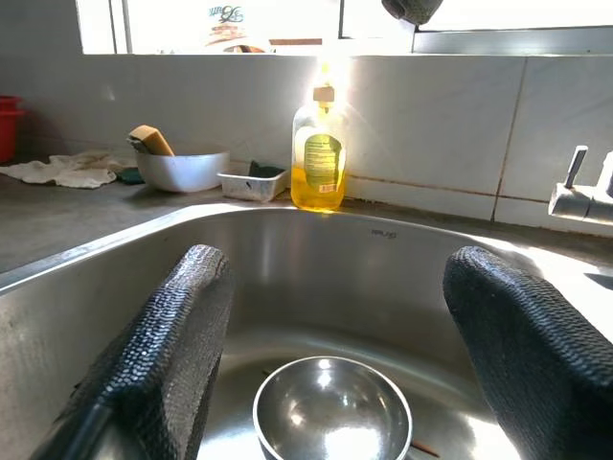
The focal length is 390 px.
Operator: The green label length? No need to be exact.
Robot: Approximately 7 cm
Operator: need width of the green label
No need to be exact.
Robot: Approximately 4 cm
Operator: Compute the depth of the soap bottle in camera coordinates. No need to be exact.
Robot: Approximately 45 cm
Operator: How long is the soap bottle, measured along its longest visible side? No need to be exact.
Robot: Approximately 19 cm
